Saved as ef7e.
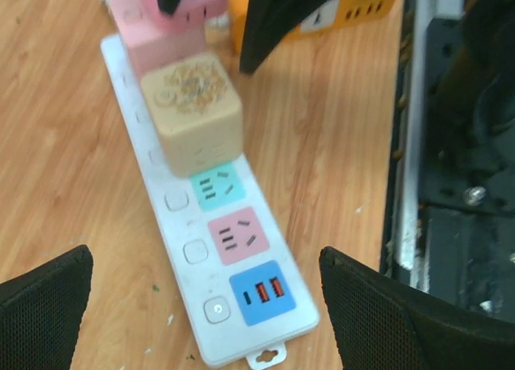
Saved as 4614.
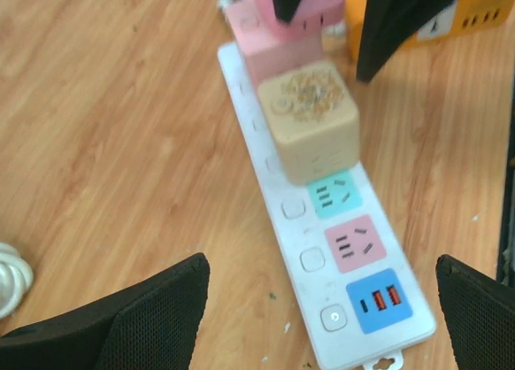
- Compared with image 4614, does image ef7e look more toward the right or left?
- Right.
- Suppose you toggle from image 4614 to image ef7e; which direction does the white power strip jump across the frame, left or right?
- Left.
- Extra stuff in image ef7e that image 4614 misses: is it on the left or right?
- Right.
